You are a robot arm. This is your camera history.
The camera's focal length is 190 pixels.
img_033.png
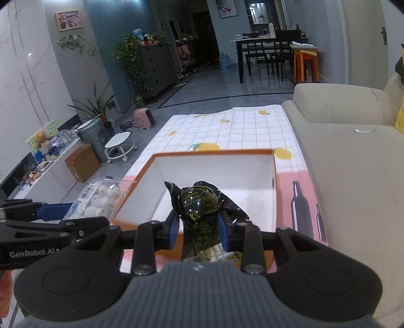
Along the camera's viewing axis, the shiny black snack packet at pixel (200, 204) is 13.6 centimetres out.
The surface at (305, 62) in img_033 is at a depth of 188.4 centimetres.
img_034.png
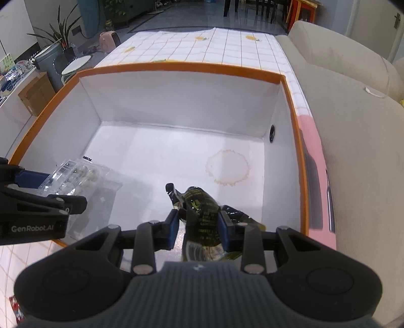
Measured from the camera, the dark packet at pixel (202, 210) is 13.5 centimetres away.
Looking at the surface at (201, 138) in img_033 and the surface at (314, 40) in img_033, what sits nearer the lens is the surface at (201, 138) in img_033.
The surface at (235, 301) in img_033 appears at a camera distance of 4.1 centimetres.
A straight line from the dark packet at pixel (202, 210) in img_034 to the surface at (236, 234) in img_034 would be 4.4 centimetres long.
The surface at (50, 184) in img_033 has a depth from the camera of 124.9 centimetres.
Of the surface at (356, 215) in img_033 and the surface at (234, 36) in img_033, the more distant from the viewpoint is the surface at (234, 36) in img_033.
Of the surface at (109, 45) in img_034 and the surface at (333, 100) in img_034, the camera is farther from the surface at (109, 45) in img_034.
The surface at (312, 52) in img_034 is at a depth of 46.9 centimetres.
